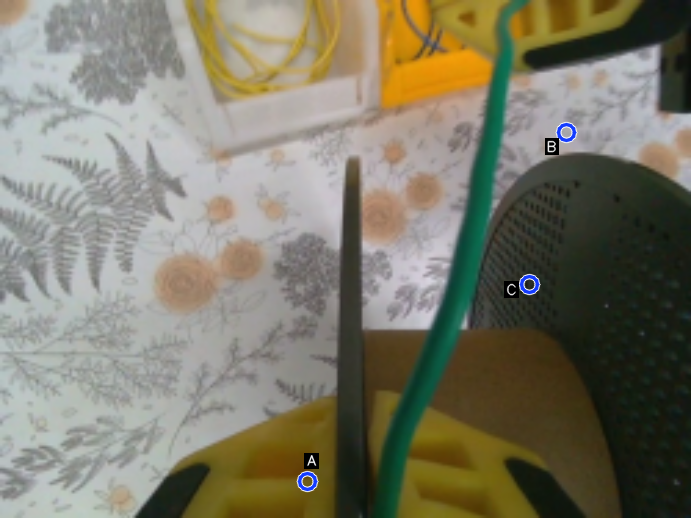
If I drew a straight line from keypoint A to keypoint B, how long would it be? 38.1 cm
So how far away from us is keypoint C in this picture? 14.3 cm
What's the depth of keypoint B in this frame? 35.8 cm
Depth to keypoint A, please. 6.1 cm
